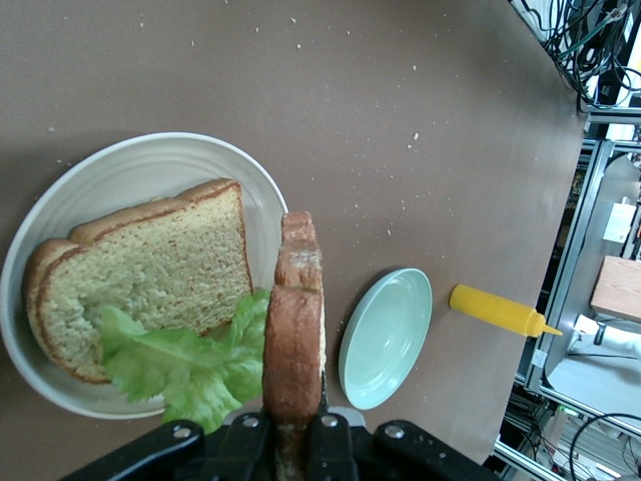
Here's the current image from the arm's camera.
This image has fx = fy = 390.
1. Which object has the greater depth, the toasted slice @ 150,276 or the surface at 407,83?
The surface at 407,83 sits farther back.
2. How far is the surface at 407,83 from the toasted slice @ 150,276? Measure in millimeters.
I get 348 mm.
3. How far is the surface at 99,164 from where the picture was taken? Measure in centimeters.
The depth is 21.8 cm.
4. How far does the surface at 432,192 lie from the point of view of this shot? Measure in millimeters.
It's about 558 mm away.
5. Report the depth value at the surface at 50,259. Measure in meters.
It's 0.215 m away.
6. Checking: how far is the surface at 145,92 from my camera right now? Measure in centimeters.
It's about 24.4 cm away.
